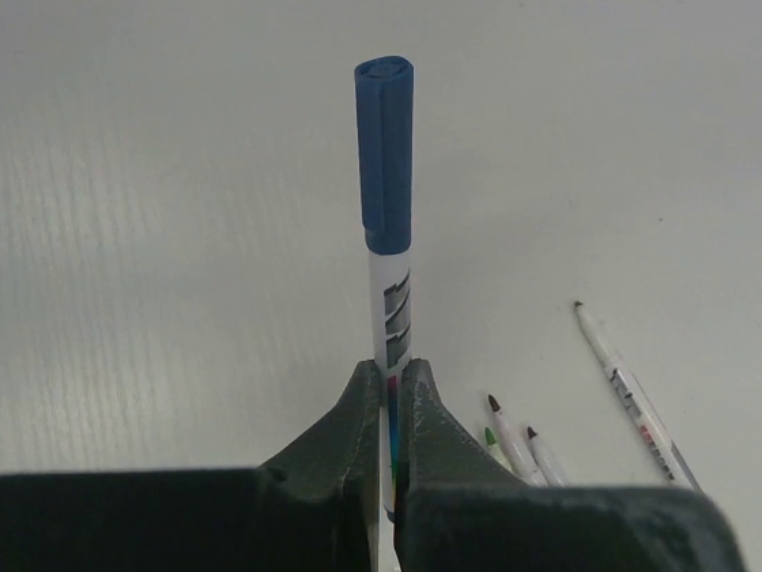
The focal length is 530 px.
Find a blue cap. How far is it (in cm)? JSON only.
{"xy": [384, 79], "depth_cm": 11.1}
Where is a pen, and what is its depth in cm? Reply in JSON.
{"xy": [668, 458], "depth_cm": 23.5}
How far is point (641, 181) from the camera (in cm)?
25.7
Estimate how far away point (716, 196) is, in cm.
27.0
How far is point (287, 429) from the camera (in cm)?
19.7
